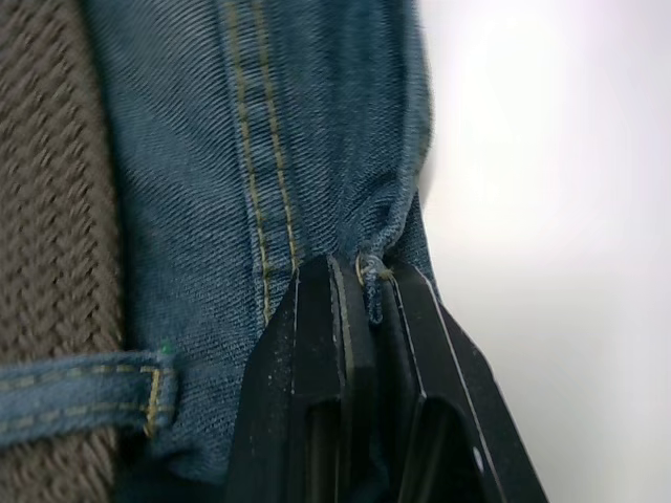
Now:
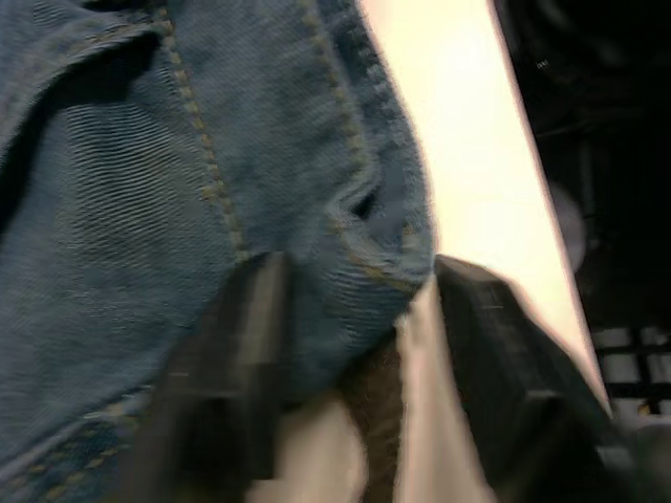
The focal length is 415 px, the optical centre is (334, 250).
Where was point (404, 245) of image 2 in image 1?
moved
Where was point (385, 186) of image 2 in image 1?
moved
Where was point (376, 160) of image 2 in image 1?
moved
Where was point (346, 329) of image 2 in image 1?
moved
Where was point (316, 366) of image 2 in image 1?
moved
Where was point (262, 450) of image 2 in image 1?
on the gripper
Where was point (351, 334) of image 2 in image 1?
moved
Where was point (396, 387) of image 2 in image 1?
moved
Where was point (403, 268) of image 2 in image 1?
moved
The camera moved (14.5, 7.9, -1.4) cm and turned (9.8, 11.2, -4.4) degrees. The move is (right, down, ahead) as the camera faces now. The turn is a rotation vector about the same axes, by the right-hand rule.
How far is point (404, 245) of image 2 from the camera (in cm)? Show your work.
Same point in image 1: it moved, so can't triangulate
Depth by eye ≈ 9.0 cm
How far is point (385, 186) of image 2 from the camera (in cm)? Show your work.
Same point in image 1: it moved, so can't triangulate
Depth by eye ≈ 9.9 cm
